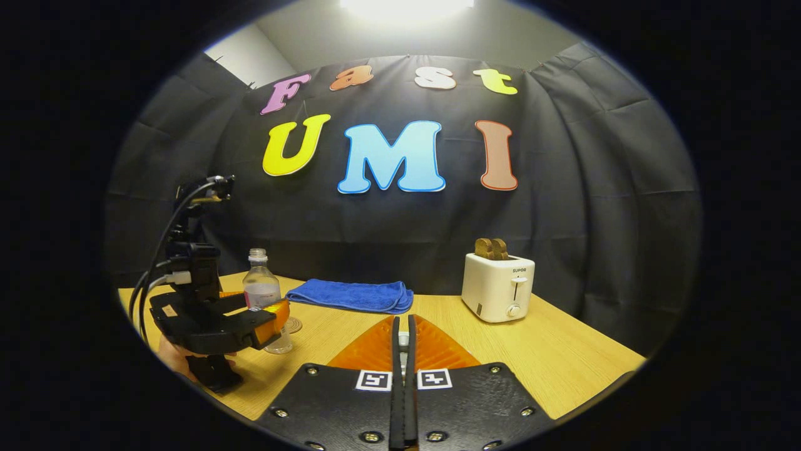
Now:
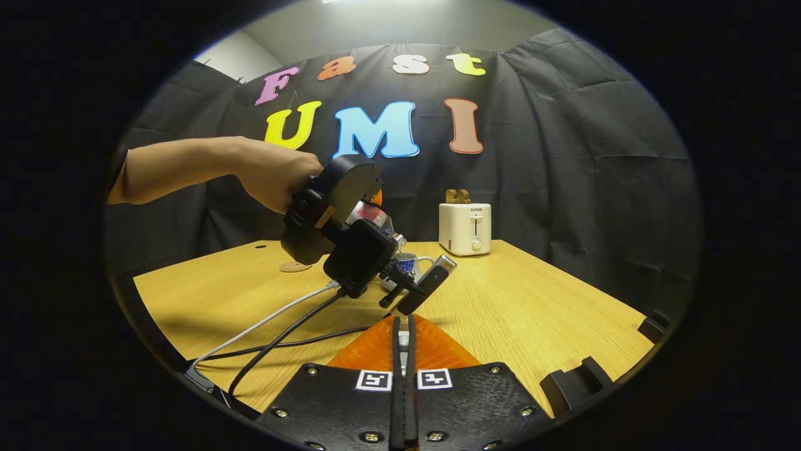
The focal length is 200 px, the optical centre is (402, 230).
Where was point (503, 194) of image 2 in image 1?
[537, 240]
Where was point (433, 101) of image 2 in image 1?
[462, 122]
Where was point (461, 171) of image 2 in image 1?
[492, 211]
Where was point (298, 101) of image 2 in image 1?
[305, 113]
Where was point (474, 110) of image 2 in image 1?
[507, 136]
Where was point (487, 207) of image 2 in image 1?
[531, 265]
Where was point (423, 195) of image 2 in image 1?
[446, 241]
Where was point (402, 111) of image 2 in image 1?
[426, 133]
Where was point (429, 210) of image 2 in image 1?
[452, 260]
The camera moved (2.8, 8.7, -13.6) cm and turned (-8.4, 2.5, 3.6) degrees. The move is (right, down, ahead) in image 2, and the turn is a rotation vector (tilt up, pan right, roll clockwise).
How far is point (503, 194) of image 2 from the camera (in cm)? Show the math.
Match in image 1: (537, 240)
Lens distortion: too large to triangulate
Depth by eye: about 72.3 cm
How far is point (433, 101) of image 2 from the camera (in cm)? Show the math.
Match in image 1: (462, 122)
Lens distortion: too large to triangulate
Depth by eye: about 66.6 cm
